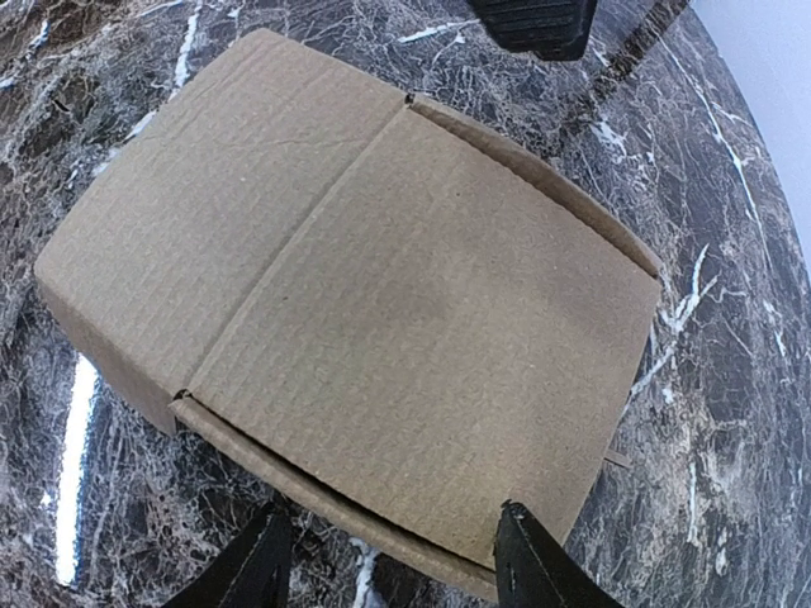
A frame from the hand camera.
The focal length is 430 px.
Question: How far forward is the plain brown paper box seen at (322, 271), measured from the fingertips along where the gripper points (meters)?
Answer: Approx. 0.03 m.

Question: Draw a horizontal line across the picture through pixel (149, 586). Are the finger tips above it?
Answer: Yes.

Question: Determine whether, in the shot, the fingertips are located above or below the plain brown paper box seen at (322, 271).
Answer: The fingertips appear below the plain brown paper box seen at (322, 271) in the shot.

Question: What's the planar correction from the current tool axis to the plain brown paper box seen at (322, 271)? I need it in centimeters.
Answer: Go 2 cm to the left and 5 cm up.

